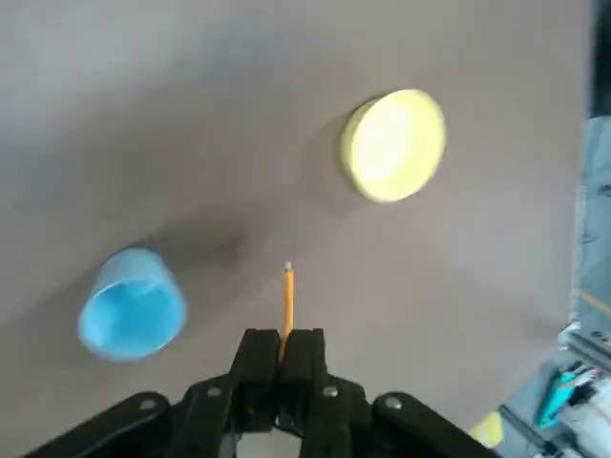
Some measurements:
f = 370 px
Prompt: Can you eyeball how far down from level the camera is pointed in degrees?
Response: 57°.

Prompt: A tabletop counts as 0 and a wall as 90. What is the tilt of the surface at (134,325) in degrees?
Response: 84°.

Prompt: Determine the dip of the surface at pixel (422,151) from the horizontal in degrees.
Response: 74°.

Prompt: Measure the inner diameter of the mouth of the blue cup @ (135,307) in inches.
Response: 3 inches.

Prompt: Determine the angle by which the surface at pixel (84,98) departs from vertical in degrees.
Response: 90°.

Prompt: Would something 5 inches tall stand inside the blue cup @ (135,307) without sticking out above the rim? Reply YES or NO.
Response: NO.

